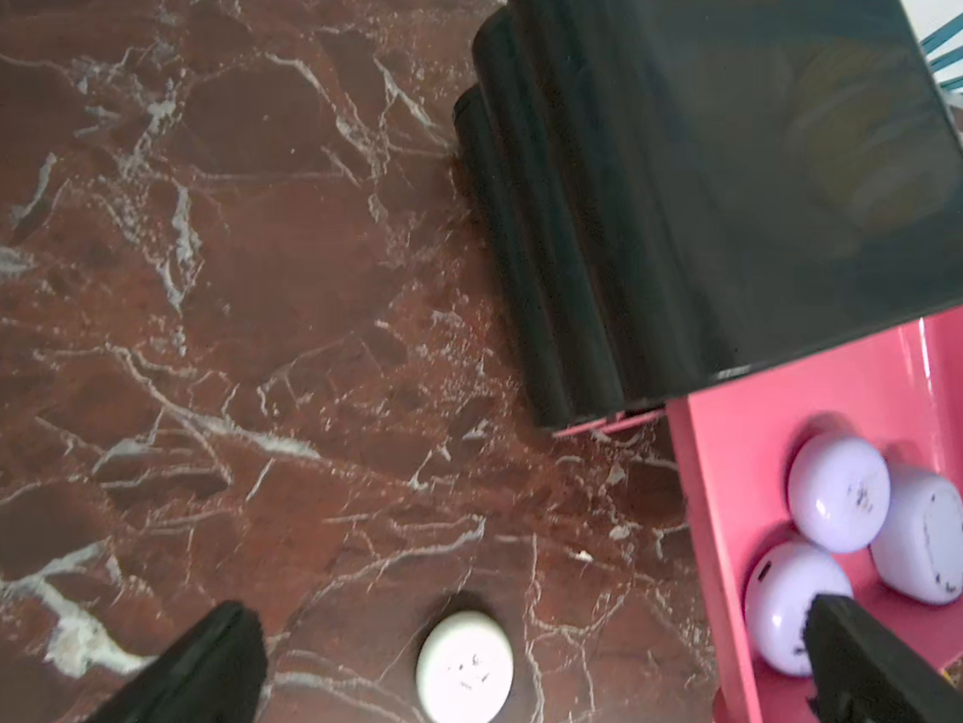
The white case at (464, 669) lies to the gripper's left.
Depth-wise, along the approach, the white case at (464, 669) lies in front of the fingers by 0.115 m.
